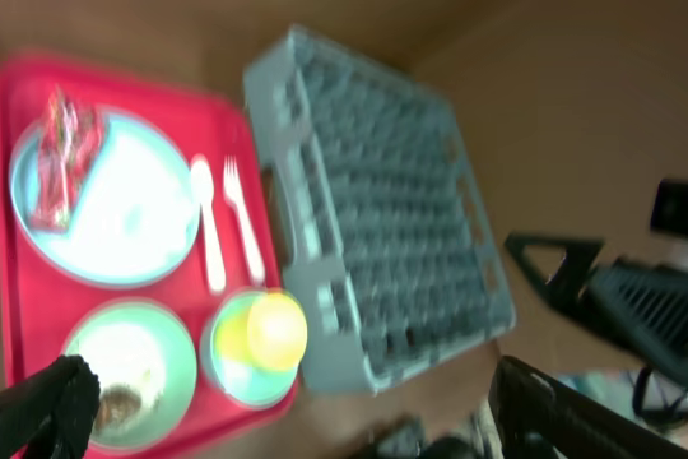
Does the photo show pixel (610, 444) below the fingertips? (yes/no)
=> Yes.
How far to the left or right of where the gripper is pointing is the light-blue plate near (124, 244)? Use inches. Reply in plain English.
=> The left/right displacement of the light-blue plate near (124, 244) relative to the tool tip is 6.8 inches left.
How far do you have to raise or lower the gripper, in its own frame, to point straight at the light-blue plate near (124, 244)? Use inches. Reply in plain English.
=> The TCP, moving up or down in the tool frame to center on the light-blue plate near (124, 244), needs to go 5.0 inches down.
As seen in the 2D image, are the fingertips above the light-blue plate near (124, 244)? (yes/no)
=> No.
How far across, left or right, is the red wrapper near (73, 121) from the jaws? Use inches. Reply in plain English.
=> The left/right gap between the gripper fingers and the red wrapper measures 8.5 inches left.
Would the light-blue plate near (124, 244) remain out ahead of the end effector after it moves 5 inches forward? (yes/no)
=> yes
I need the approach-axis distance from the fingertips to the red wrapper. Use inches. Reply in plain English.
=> The approach depth from the fingertips to the red wrapper is about 13.3 inches.
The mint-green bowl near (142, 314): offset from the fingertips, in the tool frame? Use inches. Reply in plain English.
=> In the end effector's own frame, reaching the mint-green bowl near (142, 314) takes a move of 5.6 inches left, 6.6 inches down and 9.4 inches forward.
